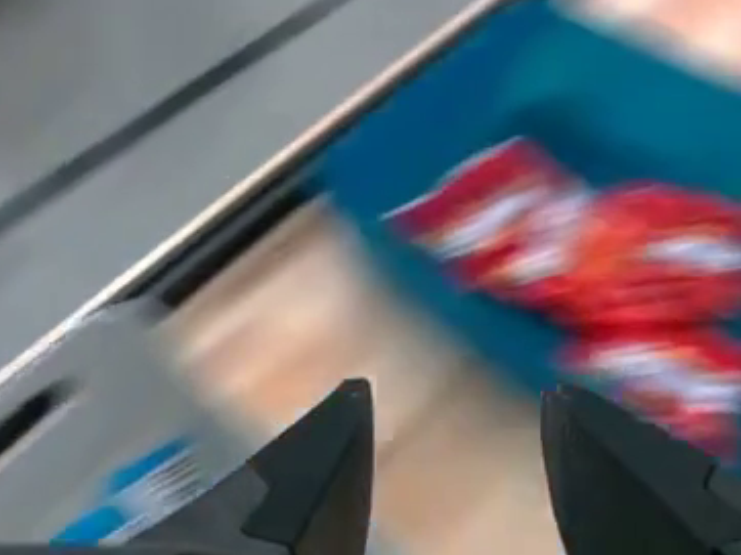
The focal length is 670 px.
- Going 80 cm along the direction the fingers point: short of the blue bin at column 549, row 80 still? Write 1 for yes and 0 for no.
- 0
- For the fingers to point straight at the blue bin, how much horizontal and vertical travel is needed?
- 8.0 cm to the right, 3.8 cm up.
